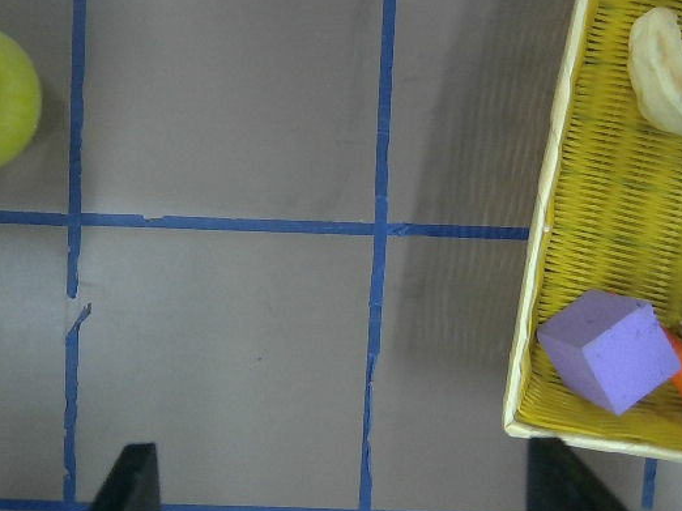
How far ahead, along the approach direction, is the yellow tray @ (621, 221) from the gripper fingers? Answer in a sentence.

The forward offset of the yellow tray @ (621, 221) from the gripper's fingertips along the gripper's pointing direction is 330 mm.

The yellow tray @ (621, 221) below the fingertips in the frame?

No.

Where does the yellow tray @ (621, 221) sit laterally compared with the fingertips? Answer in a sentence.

The arm's lateral step to align the jaws with the yellow tray @ (621, 221) is 246 mm to the right.

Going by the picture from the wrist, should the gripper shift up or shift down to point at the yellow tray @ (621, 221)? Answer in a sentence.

In my own camera frame, to point at the yellow tray @ (621, 221) I have to go up.

